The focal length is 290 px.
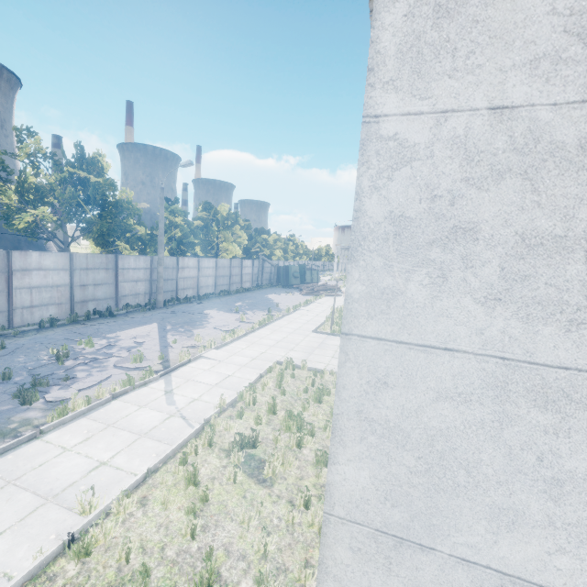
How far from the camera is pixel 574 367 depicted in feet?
5.22

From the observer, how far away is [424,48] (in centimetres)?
167

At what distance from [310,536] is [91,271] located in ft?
61.1

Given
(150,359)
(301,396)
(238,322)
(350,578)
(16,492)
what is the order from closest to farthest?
(350,578)
(16,492)
(301,396)
(150,359)
(238,322)

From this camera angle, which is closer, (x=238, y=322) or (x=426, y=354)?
(x=426, y=354)

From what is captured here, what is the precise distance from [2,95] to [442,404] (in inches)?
4347

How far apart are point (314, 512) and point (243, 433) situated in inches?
117

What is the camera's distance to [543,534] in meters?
1.71

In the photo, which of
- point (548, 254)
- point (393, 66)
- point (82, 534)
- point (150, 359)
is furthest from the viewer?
point (150, 359)

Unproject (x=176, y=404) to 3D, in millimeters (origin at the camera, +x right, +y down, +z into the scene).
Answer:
(-3365, 3180, 8445)

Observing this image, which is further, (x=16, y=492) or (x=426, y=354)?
(x=16, y=492)

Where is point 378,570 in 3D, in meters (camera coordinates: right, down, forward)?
(0.59, 1.93, 2.04)

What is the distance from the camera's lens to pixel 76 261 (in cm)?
1672

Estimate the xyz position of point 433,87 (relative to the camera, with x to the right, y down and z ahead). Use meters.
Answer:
(0.80, -1.18, 1.68)

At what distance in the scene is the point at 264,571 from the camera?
388cm

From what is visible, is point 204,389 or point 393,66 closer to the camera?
point 393,66

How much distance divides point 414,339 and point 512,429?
737 mm

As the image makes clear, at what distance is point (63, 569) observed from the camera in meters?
3.99

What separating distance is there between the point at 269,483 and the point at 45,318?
52.2 feet

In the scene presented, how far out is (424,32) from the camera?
167cm

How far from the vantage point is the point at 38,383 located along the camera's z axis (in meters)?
8.55

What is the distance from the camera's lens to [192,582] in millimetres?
3943

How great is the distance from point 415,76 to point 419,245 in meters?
0.97
